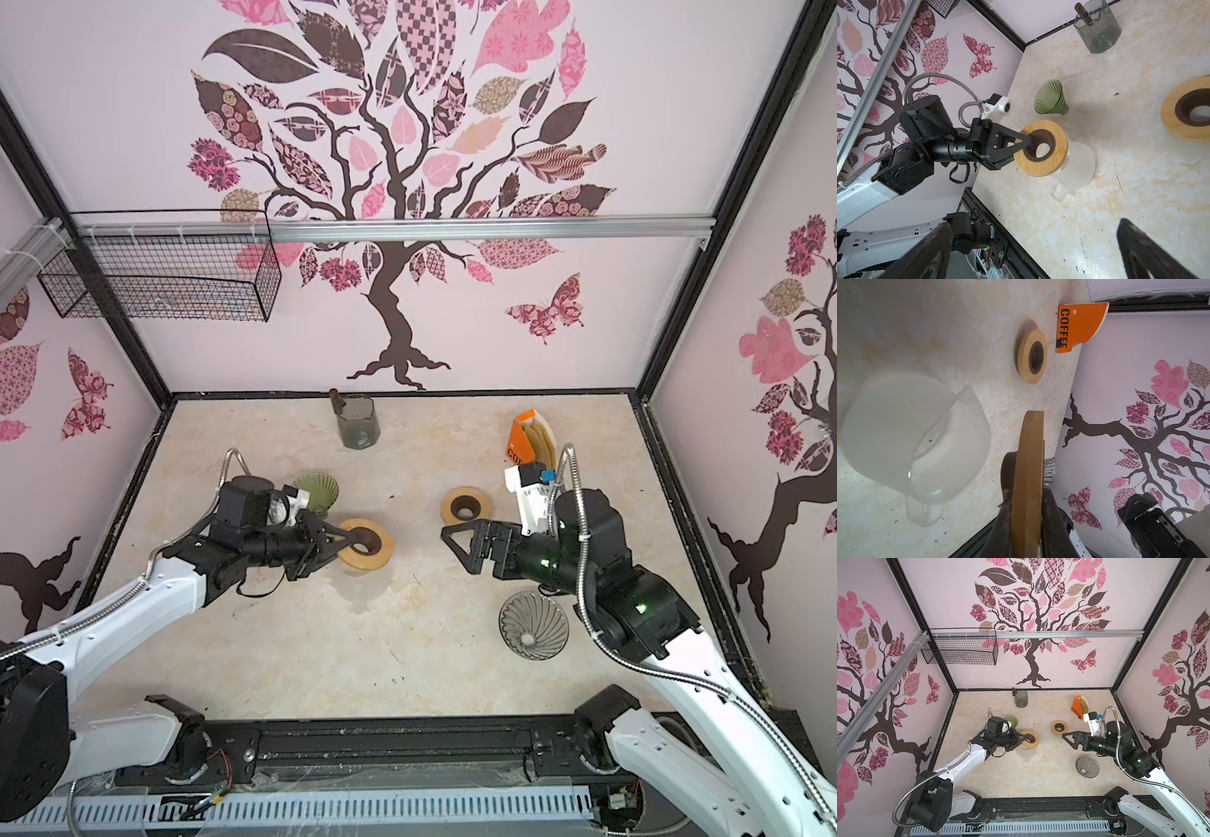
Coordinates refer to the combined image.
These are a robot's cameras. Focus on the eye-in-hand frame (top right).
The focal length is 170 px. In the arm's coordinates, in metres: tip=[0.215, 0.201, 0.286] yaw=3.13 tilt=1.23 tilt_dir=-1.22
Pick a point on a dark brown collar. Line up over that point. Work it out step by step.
Dark brown collar: at (1031, 152)
Spot straight below the gripper: (1159, 246)
Gap right in the picture ≈ -0.122 m
Gap up in the picture ≈ 0.141 m
Picture right, in the arm's axes = (cos(yaw), sin(yaw)) = (cos(3.13), sin(3.13)) = (-1.000, 0.012)
Picture up, in the arm's axes = (-sin(yaw), cos(yaw)) = (-0.012, -1.000)
Move = gap right × picture right + gap up × picture up = -0.122 × (-1.000, 0.012) + 0.141 × (-0.012, -1.000) = (0.120, -0.142) m
Goal = tip + move = (0.215, 0.201) + (0.120, -0.142) = (0.335, 0.059) m
Length of the move = √(0.120² + (-0.142)²) = 0.186 m
Lined up before moving (within 0.02 m)? 0.186 ≥ 0.02, so no
